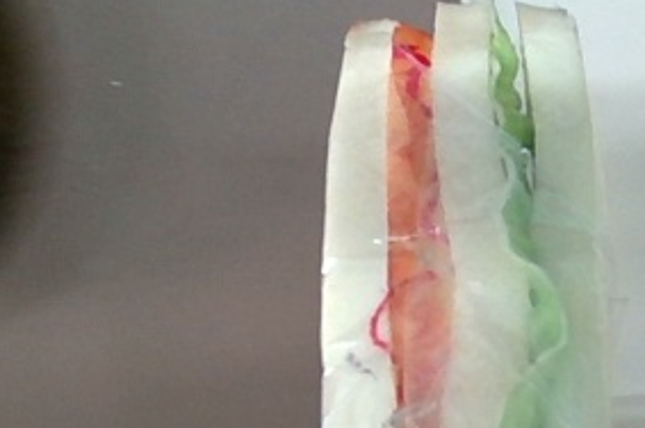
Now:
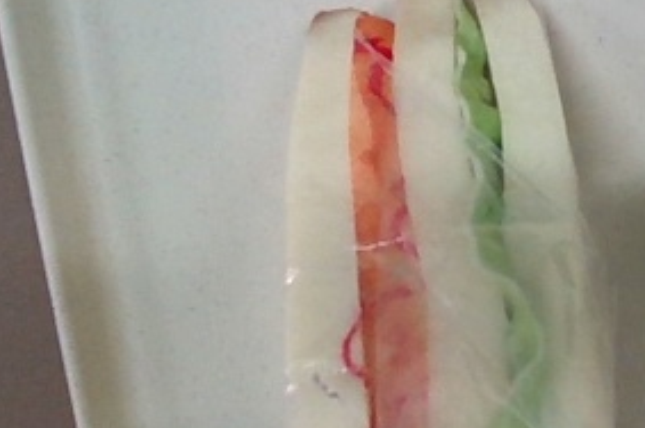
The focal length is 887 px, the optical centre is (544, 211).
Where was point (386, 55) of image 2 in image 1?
moved
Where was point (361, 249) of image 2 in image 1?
moved
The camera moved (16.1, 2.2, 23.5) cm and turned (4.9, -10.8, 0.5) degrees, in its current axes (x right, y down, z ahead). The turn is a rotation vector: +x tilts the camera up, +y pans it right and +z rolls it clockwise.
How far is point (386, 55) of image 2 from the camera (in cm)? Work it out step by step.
In image 1: it moved, so can't triangulate
Estimated depth ≈ 14.4 cm
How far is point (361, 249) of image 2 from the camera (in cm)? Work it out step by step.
In image 1: it moved, so can't triangulate
Estimated depth ≈ 12.6 cm
